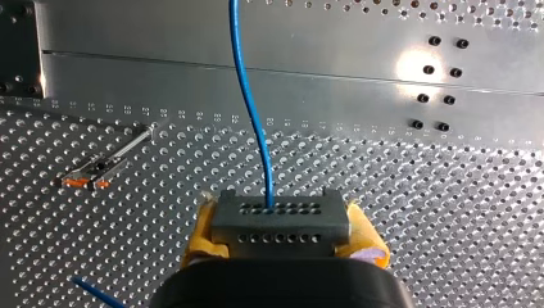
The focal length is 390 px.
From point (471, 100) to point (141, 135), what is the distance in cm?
36.6

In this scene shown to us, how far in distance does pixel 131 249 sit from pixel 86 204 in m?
0.077

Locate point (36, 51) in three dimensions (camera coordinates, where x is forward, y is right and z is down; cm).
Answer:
(40.8, -25.0, -11.9)

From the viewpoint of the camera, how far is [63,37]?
409mm

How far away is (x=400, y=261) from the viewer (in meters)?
0.499

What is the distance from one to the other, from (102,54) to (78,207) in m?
0.186

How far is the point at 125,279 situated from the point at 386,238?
33.9 cm

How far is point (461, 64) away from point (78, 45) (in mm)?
410

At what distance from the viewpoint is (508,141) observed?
0.448 metres

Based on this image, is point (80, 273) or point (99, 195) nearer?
point (99, 195)

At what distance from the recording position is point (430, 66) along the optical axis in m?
0.420

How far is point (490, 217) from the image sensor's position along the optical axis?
0.478 metres

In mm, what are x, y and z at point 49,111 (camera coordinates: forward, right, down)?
(432, -250, -60)

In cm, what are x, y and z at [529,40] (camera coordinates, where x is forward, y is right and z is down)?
(41.3, 27.3, -13.3)

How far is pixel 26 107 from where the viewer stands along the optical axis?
1.413 ft

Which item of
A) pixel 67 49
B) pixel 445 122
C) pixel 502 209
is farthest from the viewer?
pixel 502 209

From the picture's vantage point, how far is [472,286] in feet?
1.672

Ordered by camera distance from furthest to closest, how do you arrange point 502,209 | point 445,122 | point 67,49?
point 502,209 > point 445,122 > point 67,49

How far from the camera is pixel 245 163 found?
1.488 ft

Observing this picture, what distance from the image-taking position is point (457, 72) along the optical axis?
1.384 feet

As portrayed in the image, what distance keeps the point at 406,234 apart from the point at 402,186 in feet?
0.212

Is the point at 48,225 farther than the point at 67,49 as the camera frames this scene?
Yes

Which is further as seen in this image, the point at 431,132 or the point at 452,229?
the point at 452,229
